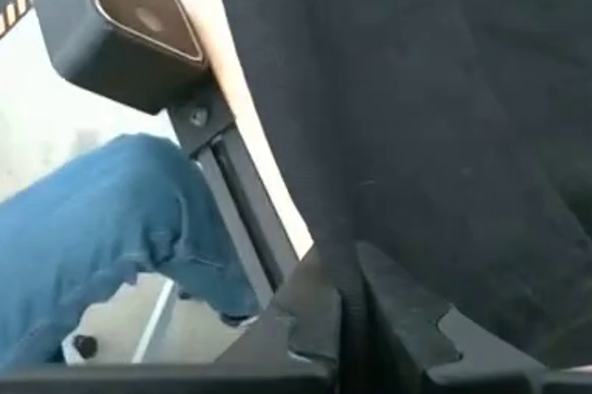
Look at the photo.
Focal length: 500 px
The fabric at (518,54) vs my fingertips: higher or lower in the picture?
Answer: higher
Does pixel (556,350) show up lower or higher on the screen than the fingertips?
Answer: lower
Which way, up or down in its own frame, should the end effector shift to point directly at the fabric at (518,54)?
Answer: up
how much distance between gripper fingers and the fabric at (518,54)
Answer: 87 millimeters
